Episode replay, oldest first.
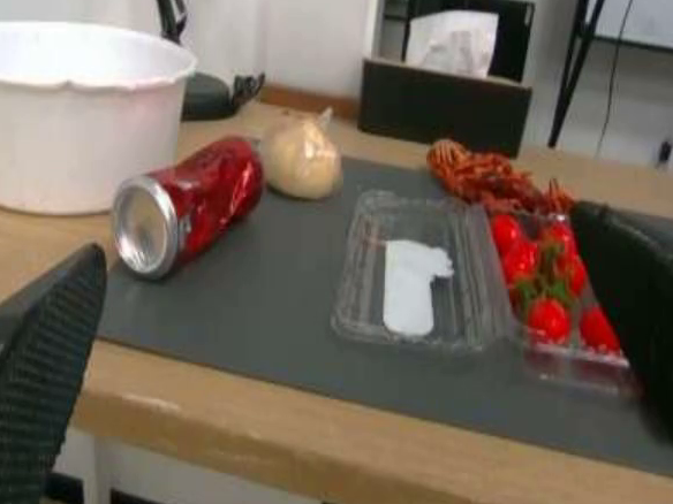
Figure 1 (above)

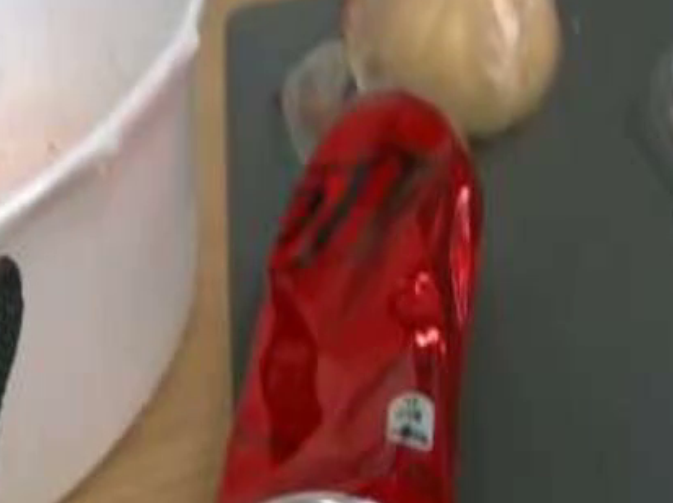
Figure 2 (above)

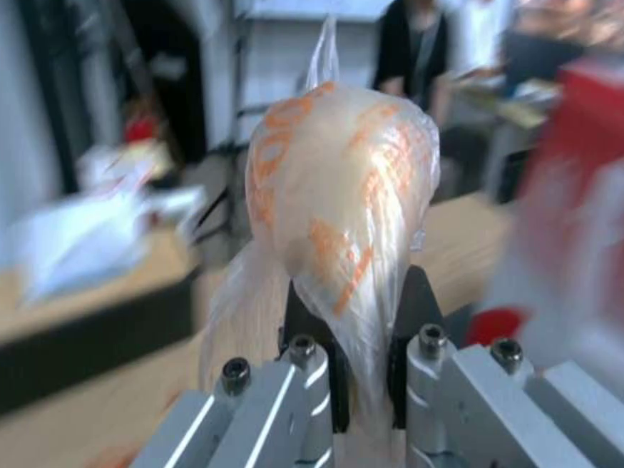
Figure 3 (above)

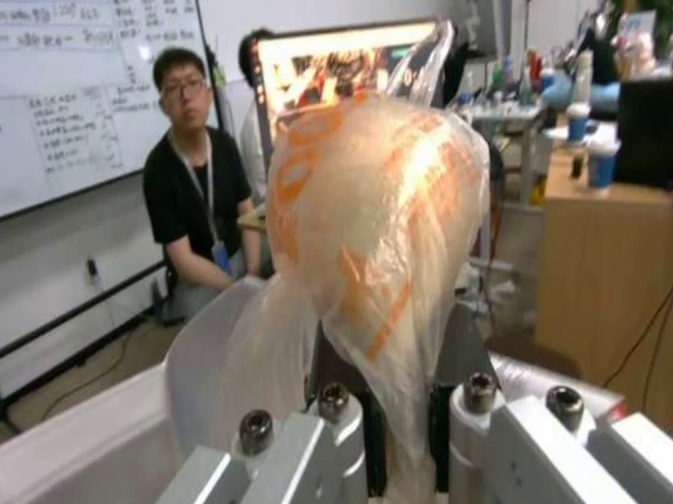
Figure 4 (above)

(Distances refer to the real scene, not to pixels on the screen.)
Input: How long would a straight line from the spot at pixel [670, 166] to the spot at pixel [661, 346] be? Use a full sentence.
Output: Measured point to point, the spot at pixel [670, 166] and the spot at pixel [661, 346] are 45.6 centimetres apart.
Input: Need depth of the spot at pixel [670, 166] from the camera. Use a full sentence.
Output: The spot at pixel [670, 166] has a depth from the camera of 123.6 centimetres.
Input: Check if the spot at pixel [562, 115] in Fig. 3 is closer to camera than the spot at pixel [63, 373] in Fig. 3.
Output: Yes.
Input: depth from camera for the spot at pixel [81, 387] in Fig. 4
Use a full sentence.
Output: The camera's distance to the spot at pixel [81, 387] in Fig. 4 comes out to 221.9 centimetres.
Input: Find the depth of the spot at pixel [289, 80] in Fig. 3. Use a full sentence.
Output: The camera's distance to the spot at pixel [289, 80] in Fig. 3 comes out to 269.0 centimetres.
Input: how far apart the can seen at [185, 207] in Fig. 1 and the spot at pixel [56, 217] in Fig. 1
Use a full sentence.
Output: The actual distance between the can seen at [185, 207] in Fig. 1 and the spot at pixel [56, 217] in Fig. 1 is close to 14.6 centimetres.
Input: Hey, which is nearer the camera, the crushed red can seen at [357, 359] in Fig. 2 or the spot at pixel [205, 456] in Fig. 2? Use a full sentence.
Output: Weighing the crushed red can seen at [357, 359] in Fig. 2 against the spot at pixel [205, 456] in Fig. 2 for camera distance, the nearer is the crushed red can seen at [357, 359] in Fig. 2.
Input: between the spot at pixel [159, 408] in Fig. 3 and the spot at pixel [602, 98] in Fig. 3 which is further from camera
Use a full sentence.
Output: Between the spot at pixel [602, 98] in Fig. 3 and the spot at pixel [159, 408] in Fig. 3, the one that lies farther from the camera is the spot at pixel [159, 408] in Fig. 3.
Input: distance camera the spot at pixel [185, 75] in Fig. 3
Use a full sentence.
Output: The distance from the camera to the spot at pixel [185, 75] in Fig. 3 is 220.8 centimetres.
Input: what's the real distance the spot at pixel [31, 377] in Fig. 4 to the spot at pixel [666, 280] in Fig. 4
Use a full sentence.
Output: As the crow flies, the spot at pixel [31, 377] in Fig. 4 to the spot at pixel [666, 280] in Fig. 4 is 291.5 centimetres.
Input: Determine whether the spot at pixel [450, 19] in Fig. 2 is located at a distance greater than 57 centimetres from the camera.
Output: No.
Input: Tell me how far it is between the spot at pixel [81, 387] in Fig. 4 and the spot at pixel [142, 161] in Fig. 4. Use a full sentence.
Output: The spot at pixel [81, 387] in Fig. 4 and the spot at pixel [142, 161] in Fig. 4 are 100.1 centimetres apart.
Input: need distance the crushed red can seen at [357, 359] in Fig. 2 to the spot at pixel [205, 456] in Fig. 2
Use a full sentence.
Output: From the crushed red can seen at [357, 359] in Fig. 2 to the spot at pixel [205, 456] in Fig. 2 it is 8.0 centimetres.
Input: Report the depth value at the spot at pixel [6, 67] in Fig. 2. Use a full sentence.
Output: The depth of the spot at pixel [6, 67] in Fig. 2 is 33.4 centimetres.
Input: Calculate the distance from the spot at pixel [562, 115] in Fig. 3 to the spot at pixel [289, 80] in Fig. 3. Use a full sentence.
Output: The real-world distance between the spot at pixel [562, 115] in Fig. 3 and the spot at pixel [289, 80] in Fig. 3 is approximately 256.6 centimetres.
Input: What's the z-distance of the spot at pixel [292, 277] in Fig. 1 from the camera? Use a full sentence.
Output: The spot at pixel [292, 277] in Fig. 1 is at a depth of 42.5 centimetres.
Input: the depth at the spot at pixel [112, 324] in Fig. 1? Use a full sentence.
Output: Measured from the camera, the spot at pixel [112, 324] in Fig. 1 is 34.3 centimetres away.
